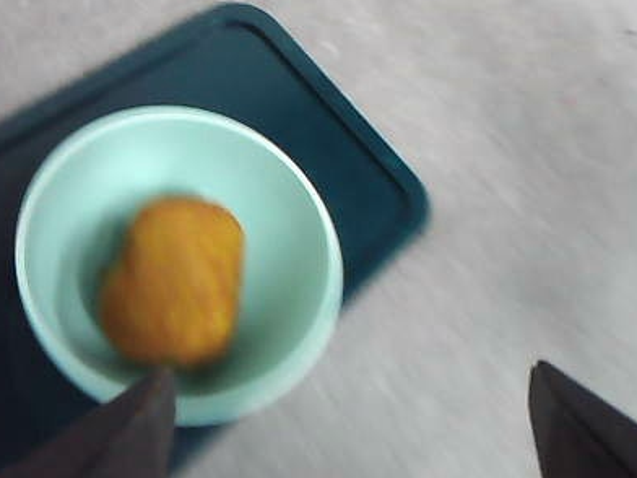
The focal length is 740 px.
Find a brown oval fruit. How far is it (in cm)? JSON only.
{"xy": [173, 282], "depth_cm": 29.0}
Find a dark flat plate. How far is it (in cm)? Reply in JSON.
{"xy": [312, 129], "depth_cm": 39.6}
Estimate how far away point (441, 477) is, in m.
0.348
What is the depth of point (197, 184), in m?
0.338
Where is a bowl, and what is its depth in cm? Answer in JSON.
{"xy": [85, 200], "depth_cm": 30.8}
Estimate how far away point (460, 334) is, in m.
0.383
